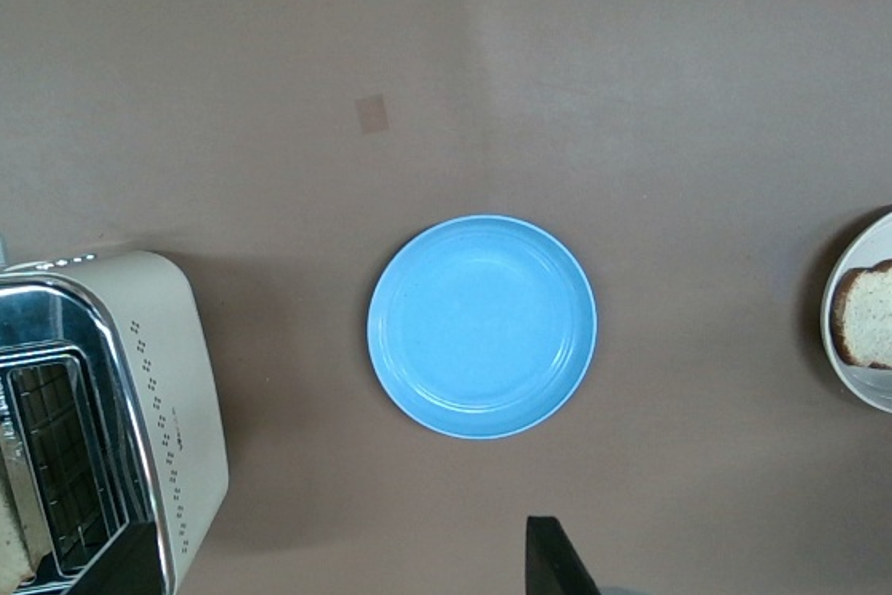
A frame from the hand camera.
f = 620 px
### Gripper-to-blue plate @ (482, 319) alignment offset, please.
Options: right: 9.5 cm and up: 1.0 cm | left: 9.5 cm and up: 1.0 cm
right: 9.5 cm and up: 1.0 cm

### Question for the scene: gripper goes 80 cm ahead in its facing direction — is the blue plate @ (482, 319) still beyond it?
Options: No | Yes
No

